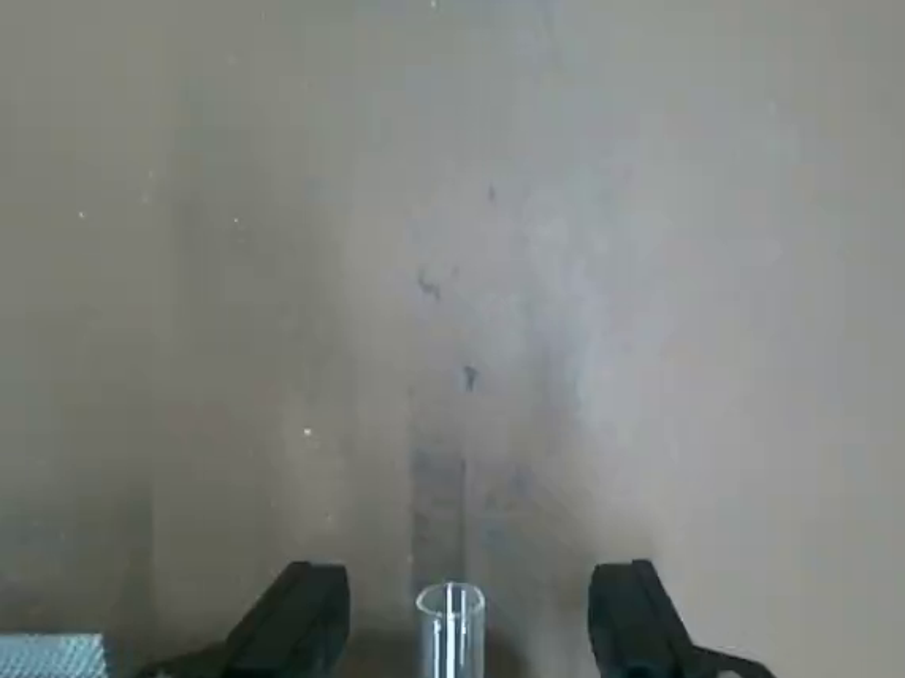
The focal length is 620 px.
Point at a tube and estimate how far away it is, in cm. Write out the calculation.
Location: (452, 609)
Edges: (420, 671), (482, 671)
Size in pixels = 482 - 420 = 62 px
Physical size ~ 2.0 cm
Distance = focal length * physical size / size in pixels = 620 * 2.0 / 62 = 20.0 cm
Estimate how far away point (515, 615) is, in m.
0.204
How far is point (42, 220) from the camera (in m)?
0.210
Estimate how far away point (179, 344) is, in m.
0.208
